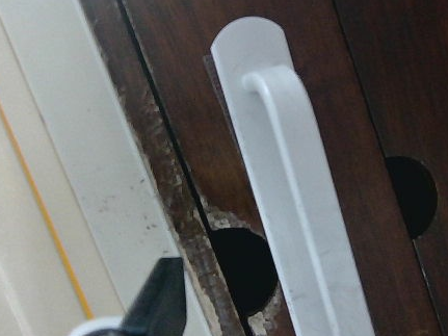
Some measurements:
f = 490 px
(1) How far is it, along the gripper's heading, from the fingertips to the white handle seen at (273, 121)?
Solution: Around 0.014 meters
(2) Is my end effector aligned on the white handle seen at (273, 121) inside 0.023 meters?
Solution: No
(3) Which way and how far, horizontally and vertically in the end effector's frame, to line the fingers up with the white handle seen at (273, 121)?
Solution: Left by 0.019 meters, then up by 0.042 meters
